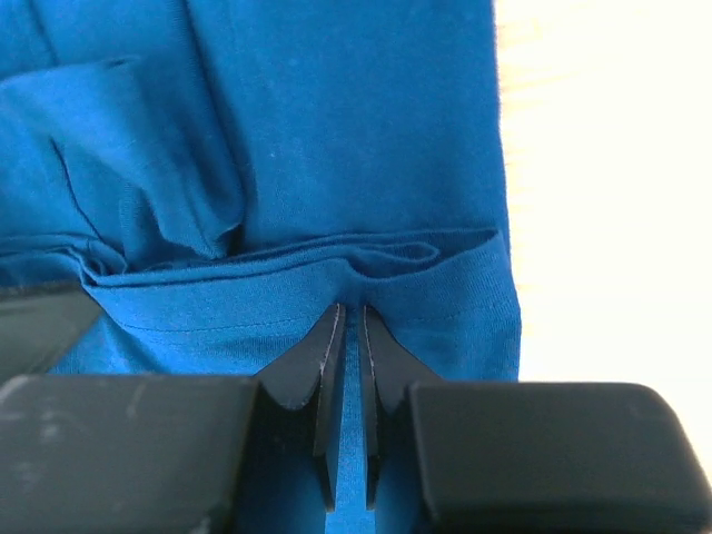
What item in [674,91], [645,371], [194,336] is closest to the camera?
[674,91]

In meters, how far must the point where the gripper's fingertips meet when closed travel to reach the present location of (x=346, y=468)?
0.06

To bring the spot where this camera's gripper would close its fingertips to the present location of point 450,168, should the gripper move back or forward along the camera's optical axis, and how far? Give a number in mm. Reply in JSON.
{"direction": "back", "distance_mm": 23}

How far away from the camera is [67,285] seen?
16.6 centimetres

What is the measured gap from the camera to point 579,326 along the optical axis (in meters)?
0.13

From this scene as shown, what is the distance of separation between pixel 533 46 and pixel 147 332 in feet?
0.51

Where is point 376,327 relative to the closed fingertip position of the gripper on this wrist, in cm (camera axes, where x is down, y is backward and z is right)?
(-0.1, 2.8, 0.8)

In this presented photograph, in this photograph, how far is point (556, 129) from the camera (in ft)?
0.39

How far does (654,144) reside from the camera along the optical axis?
0.11 metres

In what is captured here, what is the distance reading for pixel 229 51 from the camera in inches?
5.17

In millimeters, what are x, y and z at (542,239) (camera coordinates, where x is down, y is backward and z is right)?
(-8, -129, 55)

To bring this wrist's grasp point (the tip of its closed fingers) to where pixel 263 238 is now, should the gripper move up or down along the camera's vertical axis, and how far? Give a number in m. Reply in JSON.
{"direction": "up", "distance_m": 0.027}

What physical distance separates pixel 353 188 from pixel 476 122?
0.132ft

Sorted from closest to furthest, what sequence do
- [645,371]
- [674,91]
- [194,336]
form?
[674,91] < [645,371] < [194,336]

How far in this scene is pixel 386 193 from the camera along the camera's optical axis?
13.2 centimetres

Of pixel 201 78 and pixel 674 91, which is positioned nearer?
pixel 674 91

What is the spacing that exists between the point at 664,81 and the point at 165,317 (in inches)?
6.54

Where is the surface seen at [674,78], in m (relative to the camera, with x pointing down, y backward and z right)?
(-0.047, -0.108, 0.080)

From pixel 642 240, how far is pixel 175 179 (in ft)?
0.46

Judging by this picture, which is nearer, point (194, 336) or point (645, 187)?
point (645, 187)

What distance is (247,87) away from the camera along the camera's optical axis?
5.23 inches

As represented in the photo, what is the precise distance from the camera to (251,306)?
0.15 metres

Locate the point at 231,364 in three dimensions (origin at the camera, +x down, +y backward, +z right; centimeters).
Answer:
(3.6, -16.0, -4.6)

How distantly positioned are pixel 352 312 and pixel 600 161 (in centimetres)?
8.4

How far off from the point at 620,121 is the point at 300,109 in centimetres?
8.9

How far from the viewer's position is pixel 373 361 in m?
0.10

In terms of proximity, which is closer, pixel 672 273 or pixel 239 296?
pixel 672 273
